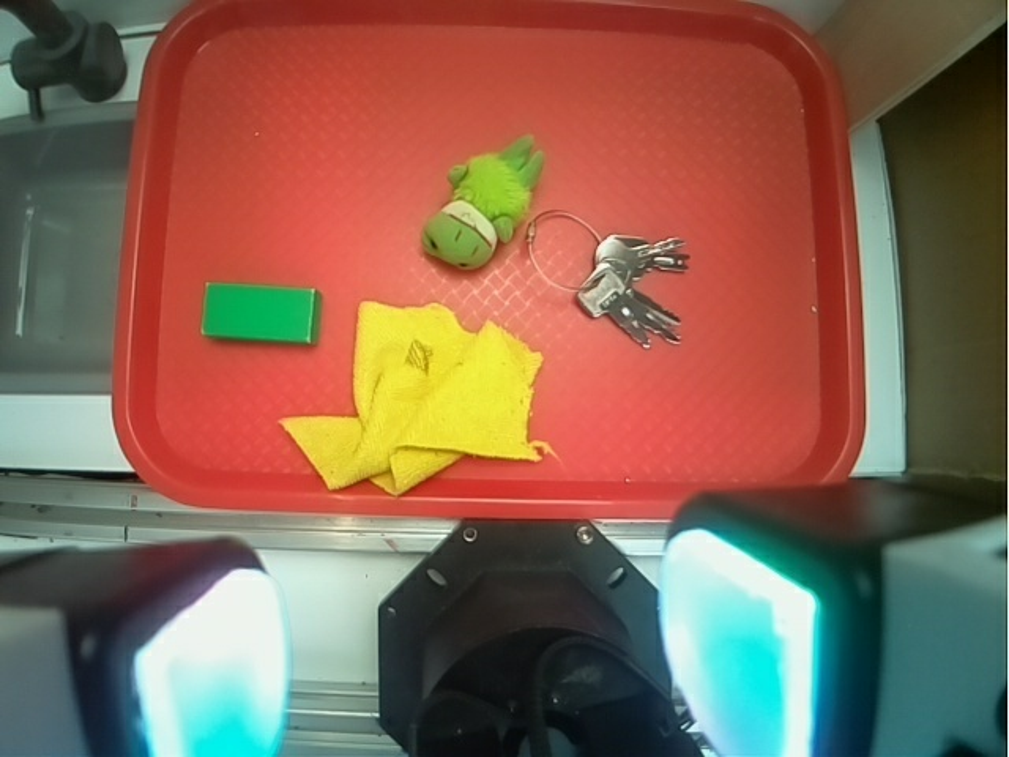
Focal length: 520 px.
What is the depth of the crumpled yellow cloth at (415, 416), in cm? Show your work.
Real size ≈ 9.4 cm
Edge pixels: (414, 487), (418, 307)
Apparent size = √((418 - 414)² + (487 - 307)²) = 180 px
Depth = focal length · real size / apparent size = 520 · 9.4 / 180 = 27.2 cm
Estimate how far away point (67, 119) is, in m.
0.29
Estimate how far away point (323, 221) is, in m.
0.29
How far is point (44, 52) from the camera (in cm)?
25.8
